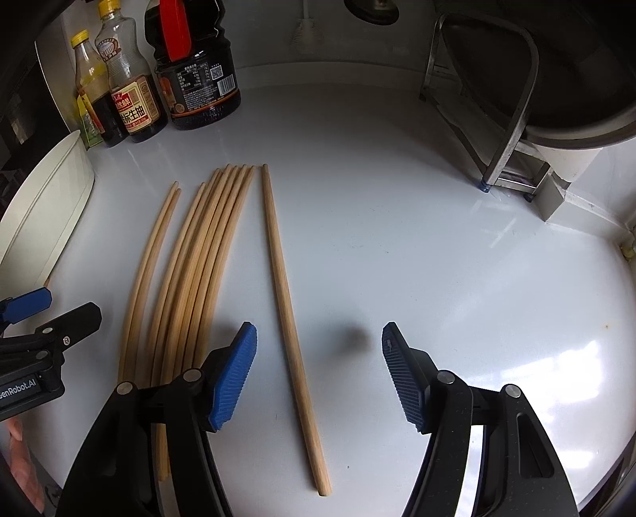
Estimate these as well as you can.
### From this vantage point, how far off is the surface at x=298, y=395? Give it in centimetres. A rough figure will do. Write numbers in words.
twelve centimetres

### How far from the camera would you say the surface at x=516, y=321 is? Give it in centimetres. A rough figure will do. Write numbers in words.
thirteen centimetres

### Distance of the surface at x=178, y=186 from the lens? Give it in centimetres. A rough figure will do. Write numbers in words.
nineteen centimetres

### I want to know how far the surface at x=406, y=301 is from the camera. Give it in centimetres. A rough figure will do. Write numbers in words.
fourteen centimetres

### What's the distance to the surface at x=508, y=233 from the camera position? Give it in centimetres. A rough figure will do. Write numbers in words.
seventeen centimetres

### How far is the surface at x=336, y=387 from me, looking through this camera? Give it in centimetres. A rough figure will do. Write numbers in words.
twelve centimetres

